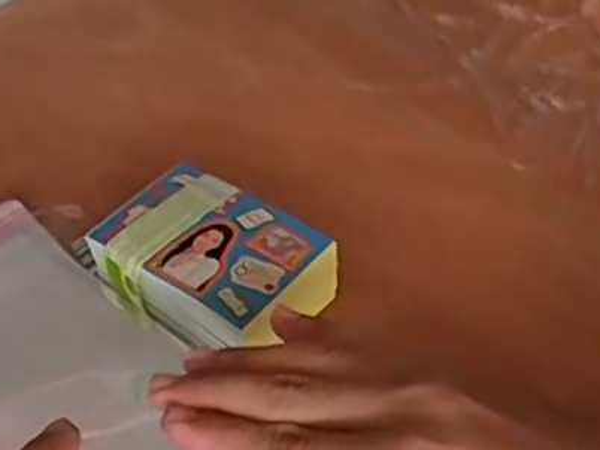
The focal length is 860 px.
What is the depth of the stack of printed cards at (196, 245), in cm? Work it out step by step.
Endpoints: (140, 190), (314, 316)
Real size ≈ 9.6 cm
Size in pixels = √((314 − 140)² + (316 − 190)²) = 215 px
Distance = focal length × real size ÷ size in pixels = 860 × 9.6 ÷ 215 = 38.4 cm
